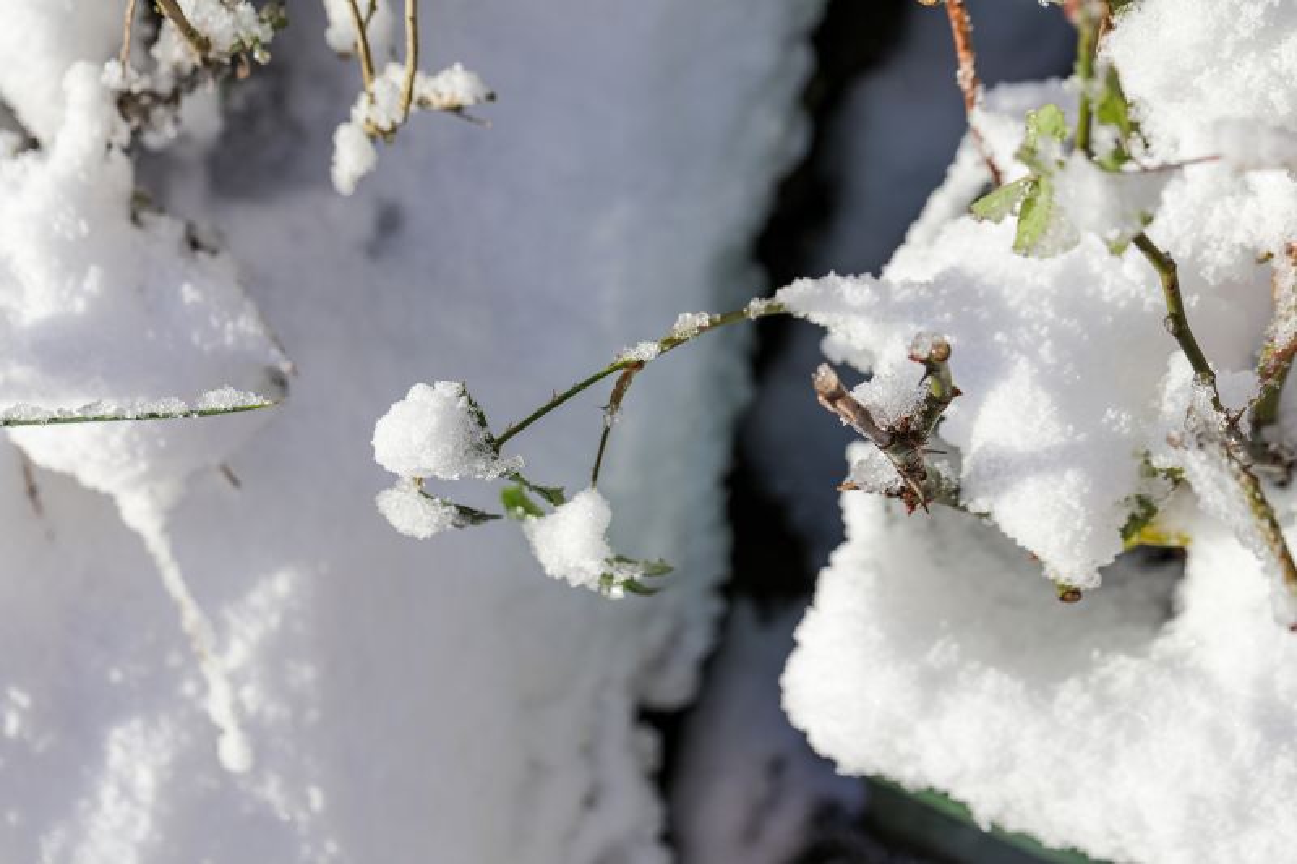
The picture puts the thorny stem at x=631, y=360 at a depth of 38.6 cm.
